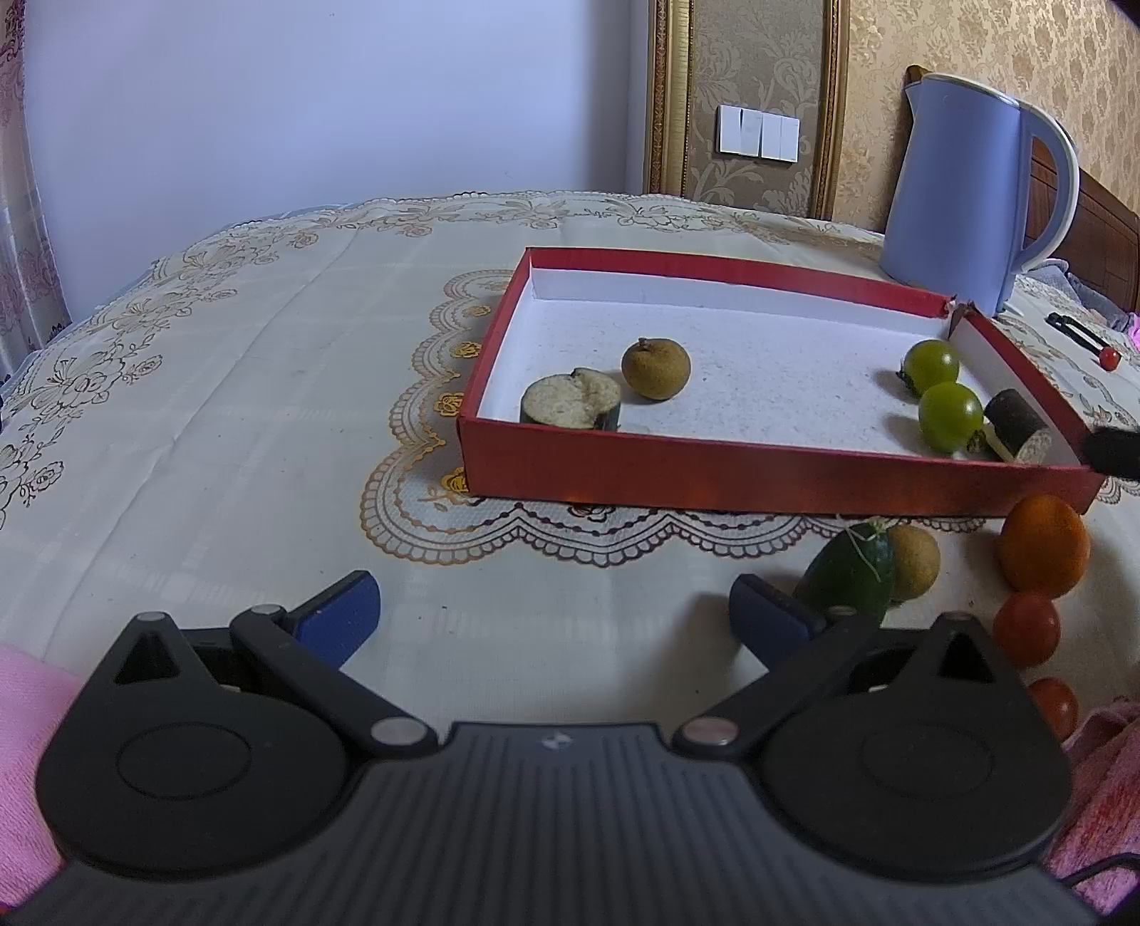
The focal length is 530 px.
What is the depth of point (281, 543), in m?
0.164
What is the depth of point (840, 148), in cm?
78.4
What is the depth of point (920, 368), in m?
0.235
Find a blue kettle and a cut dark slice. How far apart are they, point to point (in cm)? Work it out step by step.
Blue kettle: pixel (955, 226), depth ≈ 35.0 cm
Cut dark slice: pixel (583, 399), depth ≈ 17.3 cm
Gap across the image ≈ 40.1 cm
Depth gap = 35.0 − 17.3 = 17.7 cm
Straight-line distance = √(gap across the image² + depth gap²) = √(40.1² + 17.7²) = 43.8 cm
